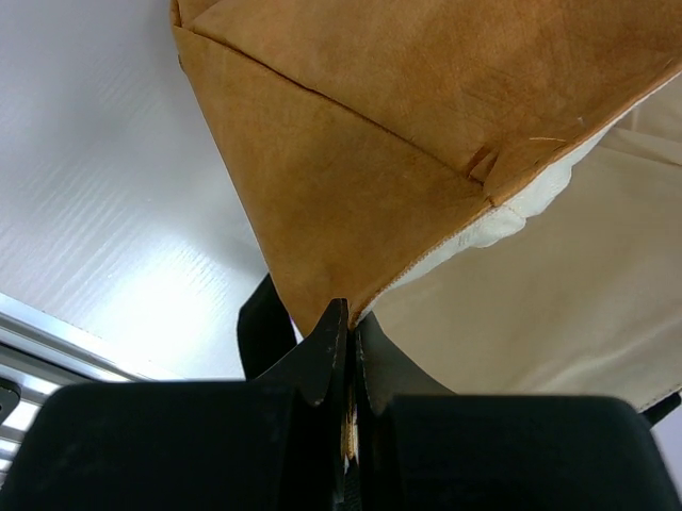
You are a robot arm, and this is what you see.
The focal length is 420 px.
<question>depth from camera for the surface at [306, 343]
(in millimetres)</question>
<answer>101</answer>
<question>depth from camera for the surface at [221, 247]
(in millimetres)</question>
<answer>330</answer>
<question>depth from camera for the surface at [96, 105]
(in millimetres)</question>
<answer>258</answer>
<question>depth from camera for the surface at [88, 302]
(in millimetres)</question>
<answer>292</answer>
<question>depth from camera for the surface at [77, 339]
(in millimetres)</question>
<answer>296</answer>
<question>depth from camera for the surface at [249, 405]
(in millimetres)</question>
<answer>33</answer>
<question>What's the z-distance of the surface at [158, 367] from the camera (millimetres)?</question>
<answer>335</answer>
